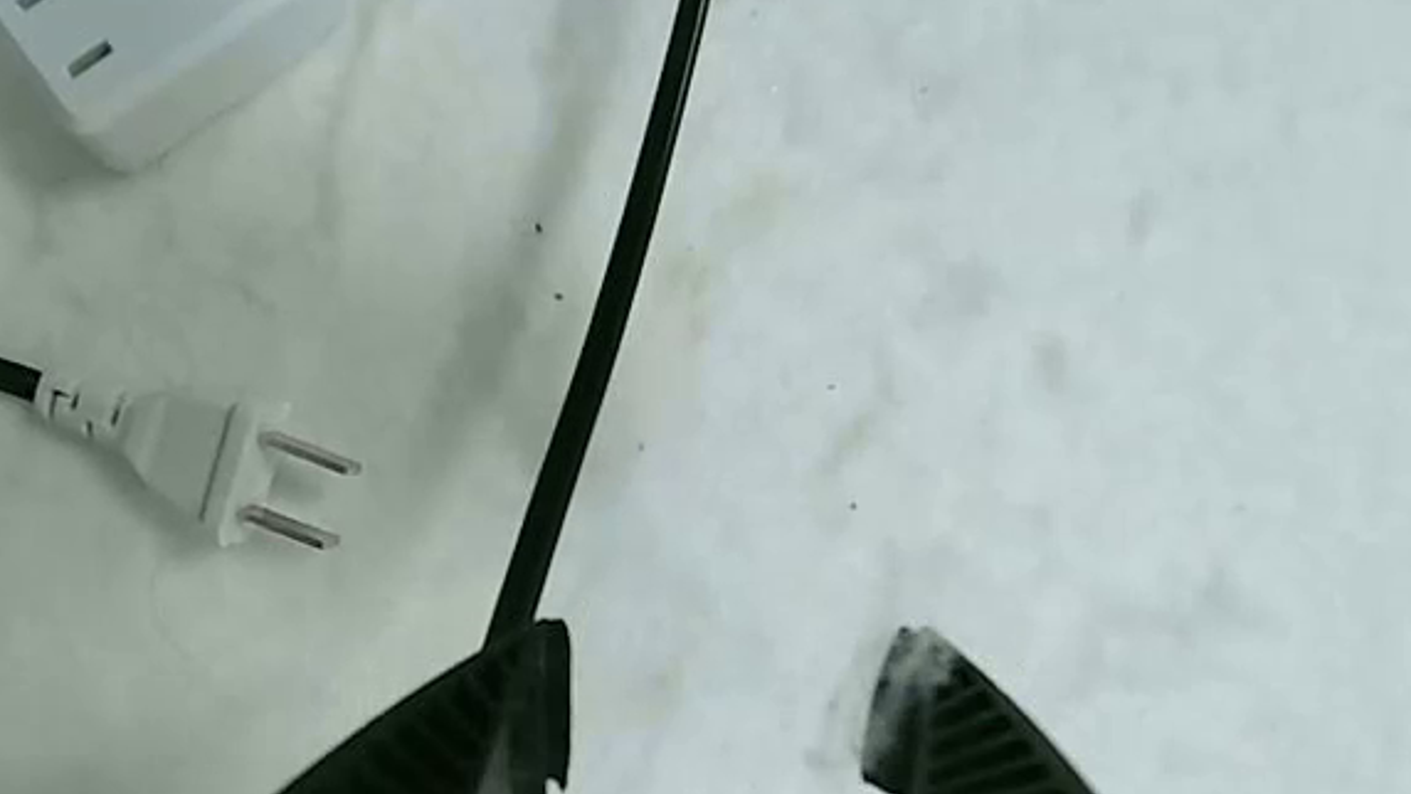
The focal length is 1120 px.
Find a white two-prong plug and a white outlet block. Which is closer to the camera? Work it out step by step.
White two-prong plug: pixel (203, 454), depth ≈ 18.7 cm
White outlet block: pixel (146, 25), depth ≈ 16.7 cm
Depths: 16.7 < 18.7
Answer: white outlet block
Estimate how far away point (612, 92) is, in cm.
18.9
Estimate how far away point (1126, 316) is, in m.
0.192
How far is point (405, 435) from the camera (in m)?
0.188
